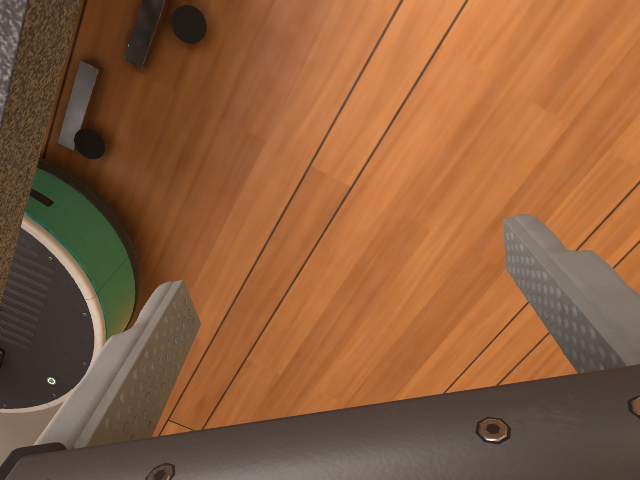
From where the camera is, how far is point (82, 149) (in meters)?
1.051

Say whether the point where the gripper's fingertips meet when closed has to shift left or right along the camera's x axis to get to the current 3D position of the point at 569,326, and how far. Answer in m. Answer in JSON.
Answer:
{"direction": "right", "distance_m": 0.051}

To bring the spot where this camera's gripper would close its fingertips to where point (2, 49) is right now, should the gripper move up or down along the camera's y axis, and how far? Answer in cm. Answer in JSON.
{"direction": "up", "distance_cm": 18.2}

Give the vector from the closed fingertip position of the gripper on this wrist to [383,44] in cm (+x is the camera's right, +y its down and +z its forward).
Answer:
(12.0, -40.6, 77.9)

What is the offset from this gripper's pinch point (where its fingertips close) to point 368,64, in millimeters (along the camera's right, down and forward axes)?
(92, -373, 798)

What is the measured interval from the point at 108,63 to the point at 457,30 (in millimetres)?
722

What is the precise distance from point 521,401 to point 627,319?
0.145 feet

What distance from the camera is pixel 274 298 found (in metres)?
1.236

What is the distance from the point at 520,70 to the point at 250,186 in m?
0.628

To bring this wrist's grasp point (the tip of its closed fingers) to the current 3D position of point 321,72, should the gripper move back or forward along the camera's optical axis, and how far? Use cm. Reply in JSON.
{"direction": "forward", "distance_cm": 81.0}

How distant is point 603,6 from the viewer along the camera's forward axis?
0.893 metres

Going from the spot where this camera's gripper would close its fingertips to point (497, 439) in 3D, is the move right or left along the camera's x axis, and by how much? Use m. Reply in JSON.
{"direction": "right", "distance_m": 0.017}

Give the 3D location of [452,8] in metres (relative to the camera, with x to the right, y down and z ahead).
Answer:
(0.257, -0.449, 0.908)

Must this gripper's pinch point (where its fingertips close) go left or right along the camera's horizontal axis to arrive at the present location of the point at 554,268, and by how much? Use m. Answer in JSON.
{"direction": "right", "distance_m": 0.053}

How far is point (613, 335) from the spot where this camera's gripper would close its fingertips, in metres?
0.087

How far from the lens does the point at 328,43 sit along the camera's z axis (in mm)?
948

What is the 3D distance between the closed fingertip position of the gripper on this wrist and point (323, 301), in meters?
1.079

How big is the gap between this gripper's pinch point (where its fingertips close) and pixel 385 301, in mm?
1081

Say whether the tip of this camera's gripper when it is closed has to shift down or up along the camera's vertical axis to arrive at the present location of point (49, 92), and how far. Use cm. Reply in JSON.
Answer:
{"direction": "up", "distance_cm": 17.2}

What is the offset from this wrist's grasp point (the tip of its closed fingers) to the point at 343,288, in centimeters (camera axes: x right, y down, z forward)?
(5.3, 11.3, 104.7)
